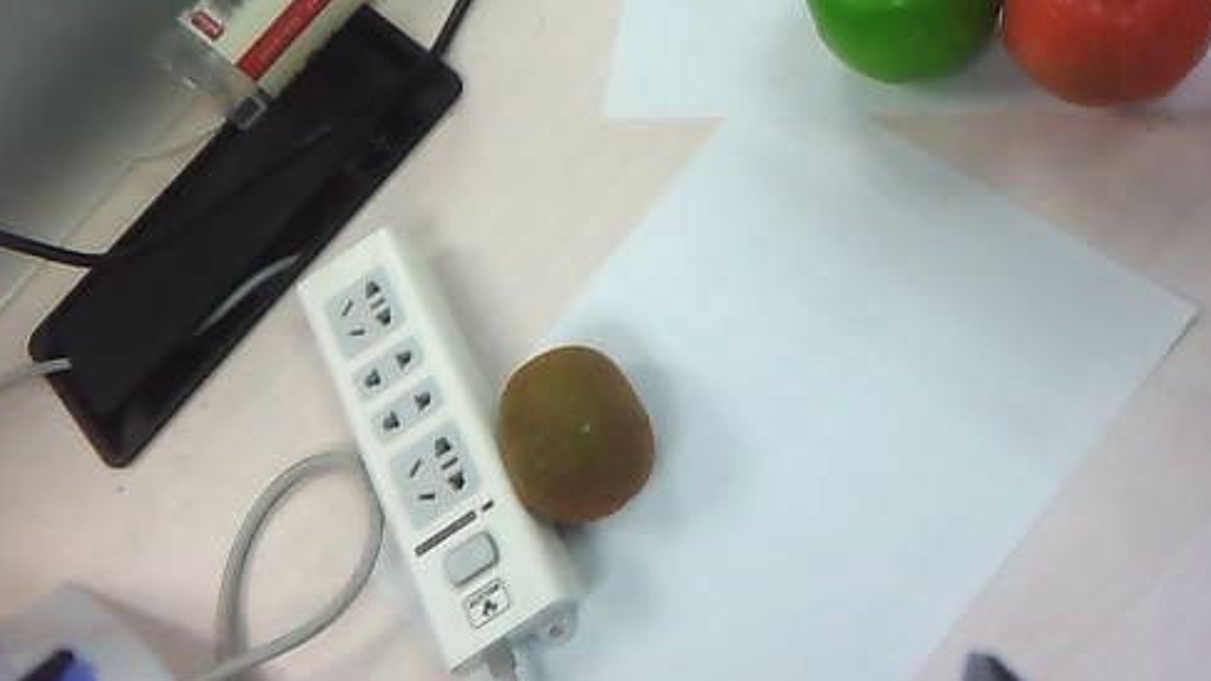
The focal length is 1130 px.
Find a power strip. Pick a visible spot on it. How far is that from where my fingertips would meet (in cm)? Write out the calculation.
Where the fingertips would meet: pixel (520, 671), depth ≈ 9.5 cm
Power strip: pixel (496, 577), depth ≈ 44.3 cm
Ahead = object depth − fingertip depth = 44.3 − 9.5 = 34.8 cm
Right of the fingertips ≈ -4.3 cm
Down from the fingertips ≈ 10.3 cm
Total distance = √(ahead² + right² + down²) = √(34.8² + (-4.3)² + 10.3²) = 36.5 cm
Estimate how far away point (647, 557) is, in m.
0.46
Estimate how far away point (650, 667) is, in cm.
44.4
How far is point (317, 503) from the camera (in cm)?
52.4
